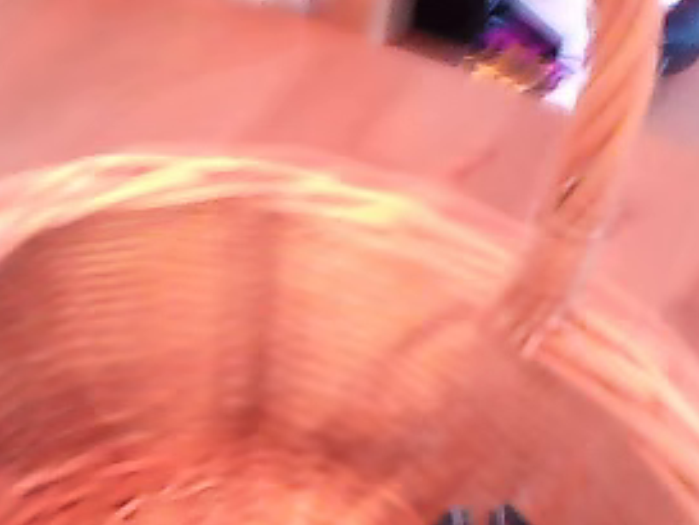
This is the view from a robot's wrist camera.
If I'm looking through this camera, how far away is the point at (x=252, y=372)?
Roughly 32.8 cm from the viewpoint.

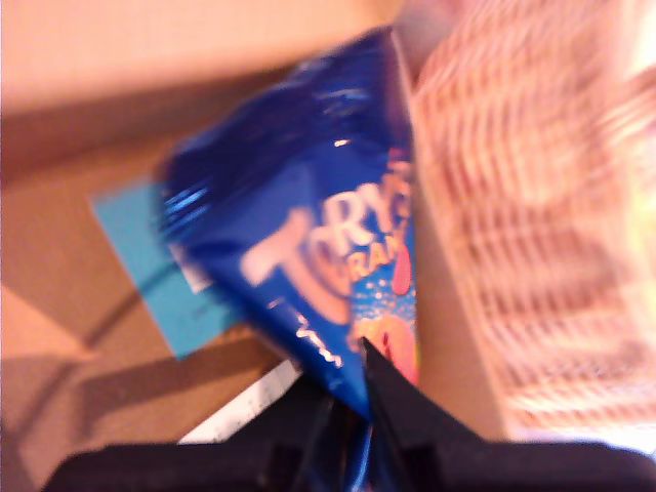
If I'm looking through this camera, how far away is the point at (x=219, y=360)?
Roughly 19.5 cm from the viewpoint.

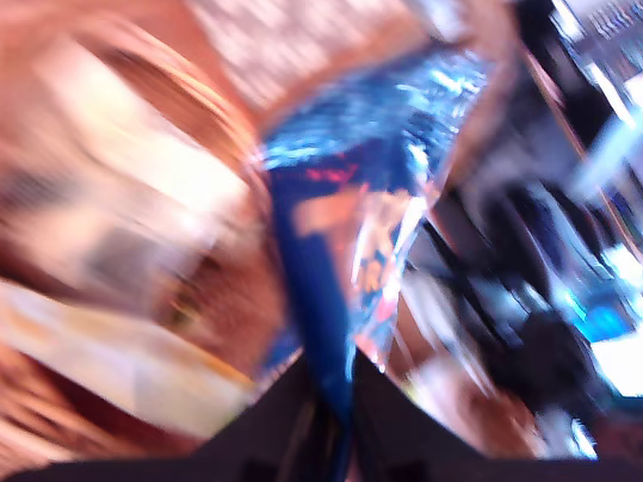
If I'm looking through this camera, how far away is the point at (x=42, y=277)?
Roughly 24.5 cm from the viewpoint.

